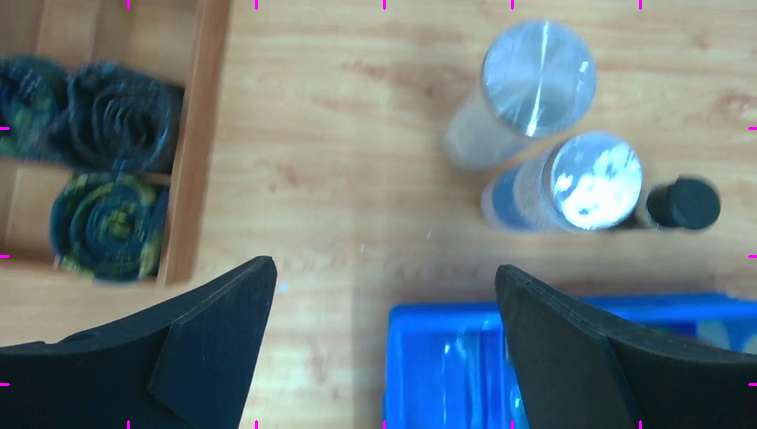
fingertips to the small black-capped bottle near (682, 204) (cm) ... 25.1
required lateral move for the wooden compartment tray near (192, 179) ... left
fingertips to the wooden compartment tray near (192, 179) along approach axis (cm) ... 15.9
